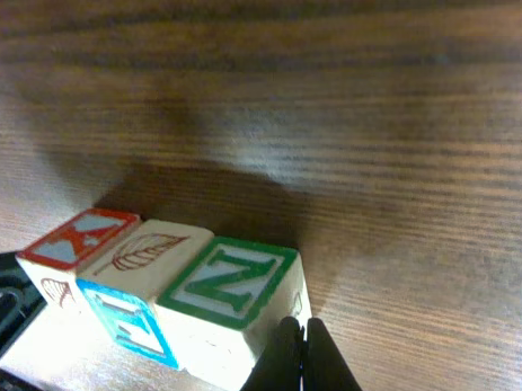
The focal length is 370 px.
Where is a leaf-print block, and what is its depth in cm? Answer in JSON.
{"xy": [124, 281], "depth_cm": 10.0}
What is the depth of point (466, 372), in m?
0.10
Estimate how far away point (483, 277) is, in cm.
8.3
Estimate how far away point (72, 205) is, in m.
0.15
